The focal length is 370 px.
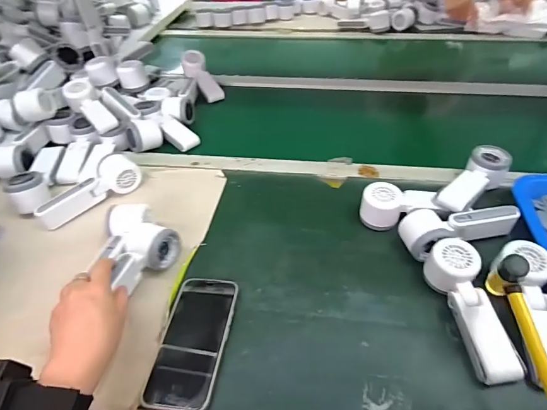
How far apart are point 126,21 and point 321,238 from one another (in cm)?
103.6

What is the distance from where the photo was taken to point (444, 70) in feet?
4.10

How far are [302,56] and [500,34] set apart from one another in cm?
62.8

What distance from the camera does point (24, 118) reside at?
0.73m

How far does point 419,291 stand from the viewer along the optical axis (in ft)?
1.58

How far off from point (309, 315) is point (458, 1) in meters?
1.19

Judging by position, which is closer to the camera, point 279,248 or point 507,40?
point 279,248

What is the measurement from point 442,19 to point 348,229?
100.3cm

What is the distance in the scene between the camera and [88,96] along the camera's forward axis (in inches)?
30.69

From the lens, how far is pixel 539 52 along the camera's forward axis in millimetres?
1124

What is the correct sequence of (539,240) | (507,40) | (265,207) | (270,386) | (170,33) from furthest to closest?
(170,33), (507,40), (265,207), (539,240), (270,386)

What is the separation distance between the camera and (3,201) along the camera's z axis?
2.073ft

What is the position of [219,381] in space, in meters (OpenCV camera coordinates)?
(-0.061, 0.201, 0.422)

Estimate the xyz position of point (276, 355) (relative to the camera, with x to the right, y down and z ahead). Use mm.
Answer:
(4, 181, 443)

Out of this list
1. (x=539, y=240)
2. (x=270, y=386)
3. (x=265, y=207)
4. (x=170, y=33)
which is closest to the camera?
(x=270, y=386)

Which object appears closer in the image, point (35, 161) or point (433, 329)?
point (433, 329)

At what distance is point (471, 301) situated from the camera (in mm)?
431

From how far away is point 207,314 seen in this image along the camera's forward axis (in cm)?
46.6

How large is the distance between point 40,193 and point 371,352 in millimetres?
583

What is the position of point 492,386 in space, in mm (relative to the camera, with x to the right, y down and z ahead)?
(237, 197, 390)

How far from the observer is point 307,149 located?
54.53 inches

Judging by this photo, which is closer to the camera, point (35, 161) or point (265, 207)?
point (265, 207)

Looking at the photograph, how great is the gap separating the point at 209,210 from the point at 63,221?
0.24 meters
